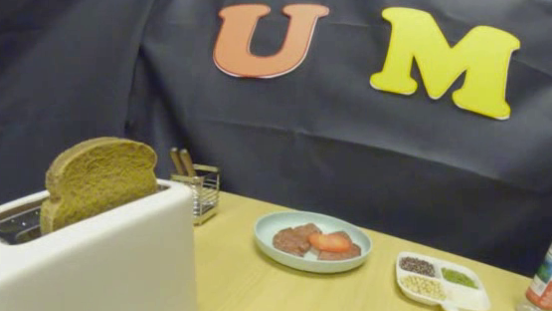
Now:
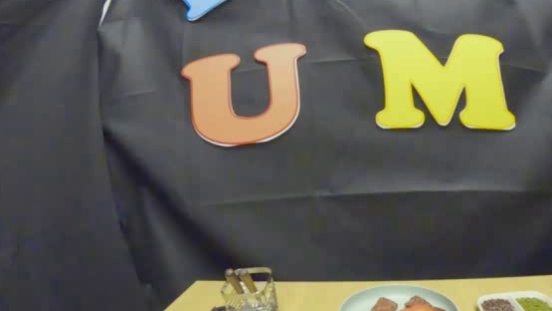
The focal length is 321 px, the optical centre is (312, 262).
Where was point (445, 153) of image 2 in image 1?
[428, 123]
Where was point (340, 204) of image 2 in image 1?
[315, 146]
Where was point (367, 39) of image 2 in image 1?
[385, 12]
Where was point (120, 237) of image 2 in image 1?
[122, 138]
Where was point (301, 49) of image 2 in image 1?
[325, 10]
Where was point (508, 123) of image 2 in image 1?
[502, 113]
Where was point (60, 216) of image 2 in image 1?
[77, 109]
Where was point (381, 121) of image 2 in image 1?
[374, 81]
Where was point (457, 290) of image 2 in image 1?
[388, 242]
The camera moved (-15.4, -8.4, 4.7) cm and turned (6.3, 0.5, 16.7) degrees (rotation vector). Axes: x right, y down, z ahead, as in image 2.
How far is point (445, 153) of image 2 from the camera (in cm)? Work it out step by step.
In image 1: (428, 123)
Lens distortion: too large to triangulate
Estimated depth ≈ 68.0 cm
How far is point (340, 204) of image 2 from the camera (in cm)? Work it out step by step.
In image 1: (315, 146)
Lens distortion: too large to triangulate
Estimated depth ≈ 75.9 cm
